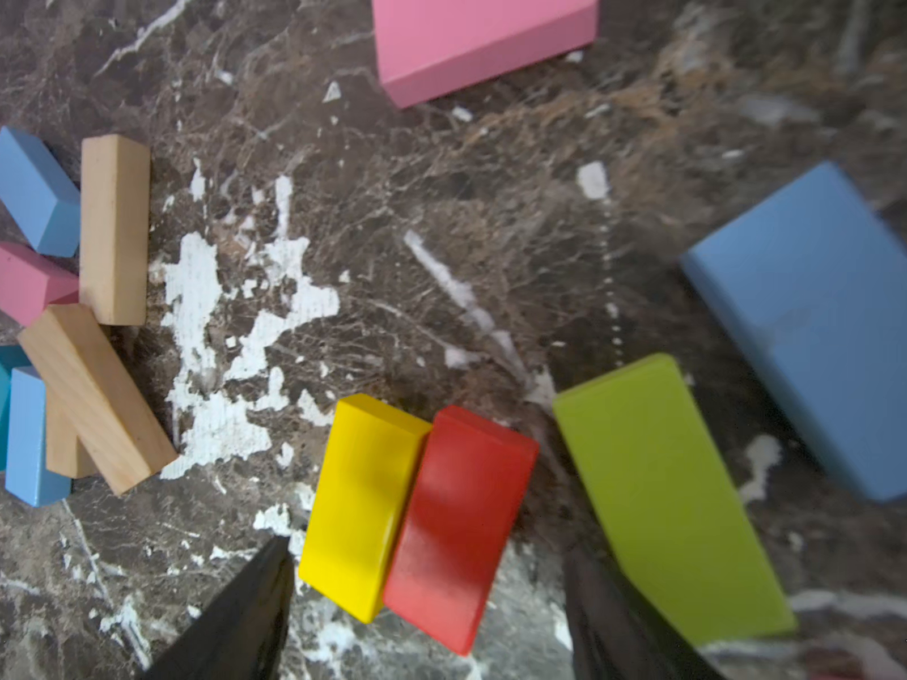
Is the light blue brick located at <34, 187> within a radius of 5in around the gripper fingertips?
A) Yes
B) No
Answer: B
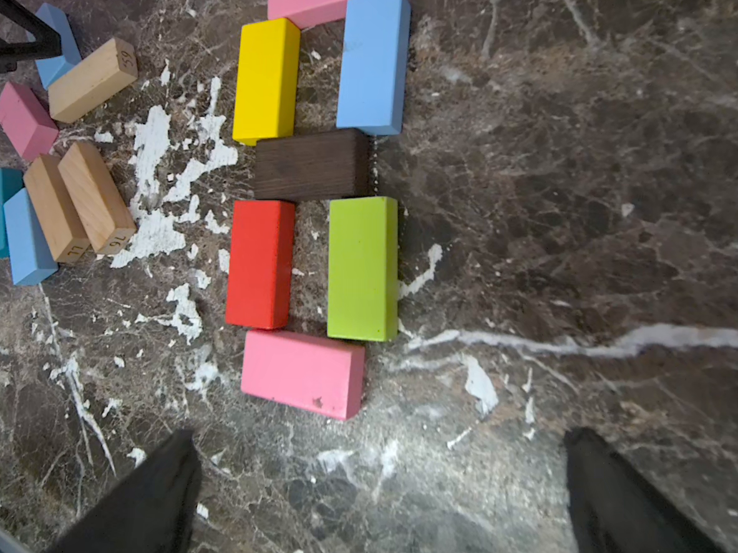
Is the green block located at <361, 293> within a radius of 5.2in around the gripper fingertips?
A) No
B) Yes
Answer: B
